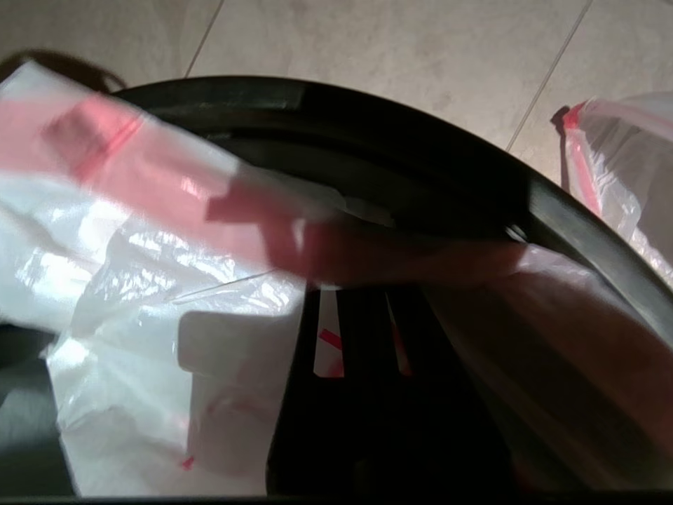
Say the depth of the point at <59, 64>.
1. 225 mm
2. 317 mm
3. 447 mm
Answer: 3. 447 mm
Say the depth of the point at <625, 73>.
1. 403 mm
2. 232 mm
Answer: 1. 403 mm
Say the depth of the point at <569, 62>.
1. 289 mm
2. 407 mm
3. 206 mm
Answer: 2. 407 mm
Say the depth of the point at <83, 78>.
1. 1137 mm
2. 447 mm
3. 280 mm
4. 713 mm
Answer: 2. 447 mm
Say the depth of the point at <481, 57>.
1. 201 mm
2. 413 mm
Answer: 2. 413 mm
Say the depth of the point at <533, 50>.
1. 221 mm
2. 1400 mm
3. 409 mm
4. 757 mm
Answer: 3. 409 mm
